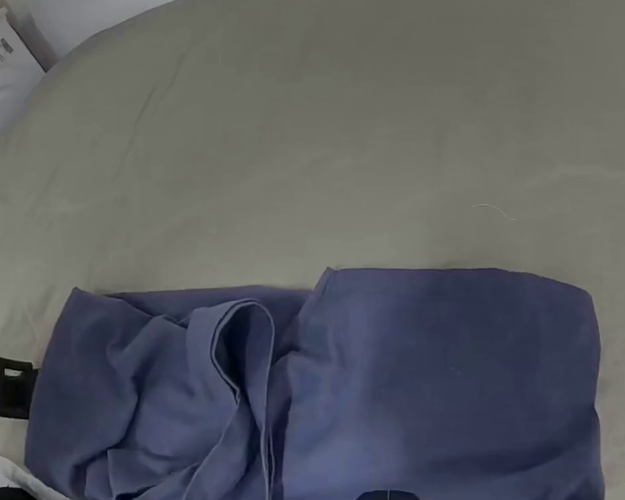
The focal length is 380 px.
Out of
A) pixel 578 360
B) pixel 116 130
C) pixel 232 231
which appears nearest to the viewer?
pixel 578 360

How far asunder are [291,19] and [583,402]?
60.9cm

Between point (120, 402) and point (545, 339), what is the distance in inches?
11.39

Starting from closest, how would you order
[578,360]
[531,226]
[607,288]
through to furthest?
[578,360], [607,288], [531,226]

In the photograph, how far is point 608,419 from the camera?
0.151 metres

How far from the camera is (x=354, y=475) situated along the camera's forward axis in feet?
0.555

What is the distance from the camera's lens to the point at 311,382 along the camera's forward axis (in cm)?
20.3

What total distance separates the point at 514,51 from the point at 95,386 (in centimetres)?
51.0

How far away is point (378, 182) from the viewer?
28.8 cm

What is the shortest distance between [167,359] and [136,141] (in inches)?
12.36

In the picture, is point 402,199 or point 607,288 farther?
point 402,199

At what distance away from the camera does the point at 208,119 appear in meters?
0.413

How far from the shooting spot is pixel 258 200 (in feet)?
1.033

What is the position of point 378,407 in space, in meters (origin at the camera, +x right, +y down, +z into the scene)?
(0.032, 0.080, 0.180)

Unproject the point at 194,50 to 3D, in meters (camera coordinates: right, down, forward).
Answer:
(-0.207, -0.335, 0.574)

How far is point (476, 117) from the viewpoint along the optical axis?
300 millimetres

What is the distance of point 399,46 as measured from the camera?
0.398m

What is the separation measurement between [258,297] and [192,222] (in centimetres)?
11.1

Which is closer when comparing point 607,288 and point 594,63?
point 607,288

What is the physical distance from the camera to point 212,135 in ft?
1.283

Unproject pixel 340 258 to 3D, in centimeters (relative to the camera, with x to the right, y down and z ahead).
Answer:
(1.9, 0.6, 26.2)

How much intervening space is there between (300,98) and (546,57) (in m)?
0.267

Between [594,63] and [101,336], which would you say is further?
[594,63]
